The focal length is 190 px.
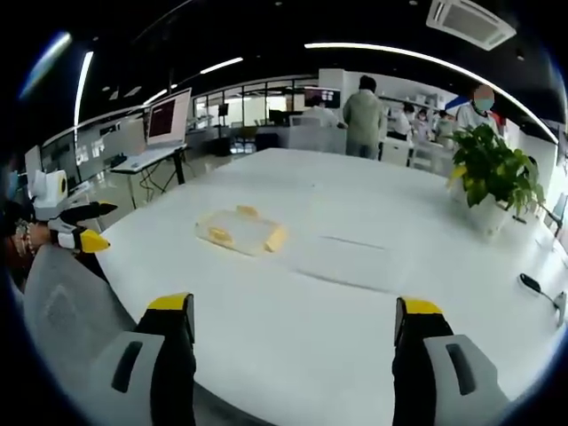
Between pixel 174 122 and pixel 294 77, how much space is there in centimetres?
465.0

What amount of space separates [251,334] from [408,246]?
34.2 centimetres

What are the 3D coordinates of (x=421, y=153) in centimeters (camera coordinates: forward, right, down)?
(235.6, 209.1, -100.6)

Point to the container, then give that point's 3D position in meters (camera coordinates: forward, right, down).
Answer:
(241, 232), at (0.370, -0.098, 0.033)

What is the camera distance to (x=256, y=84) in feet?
13.486

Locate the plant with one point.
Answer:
[492,173]

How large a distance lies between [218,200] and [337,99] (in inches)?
143.04

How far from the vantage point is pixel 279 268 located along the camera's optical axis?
0.982 feet

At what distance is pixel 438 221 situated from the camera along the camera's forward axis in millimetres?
427

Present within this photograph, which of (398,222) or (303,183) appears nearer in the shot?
(398,222)

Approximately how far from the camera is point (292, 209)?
1.553ft

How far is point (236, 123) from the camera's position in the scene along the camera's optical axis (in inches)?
174.78

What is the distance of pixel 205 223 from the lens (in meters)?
0.402

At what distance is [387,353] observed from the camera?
160mm

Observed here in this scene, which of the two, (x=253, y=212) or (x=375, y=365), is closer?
(x=375, y=365)

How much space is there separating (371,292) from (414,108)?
5.284 meters

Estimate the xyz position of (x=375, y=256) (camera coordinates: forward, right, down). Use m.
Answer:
(0.318, 0.158, 0.076)

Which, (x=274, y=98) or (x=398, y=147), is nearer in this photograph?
(x=398, y=147)

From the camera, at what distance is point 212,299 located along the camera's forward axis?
0.237m
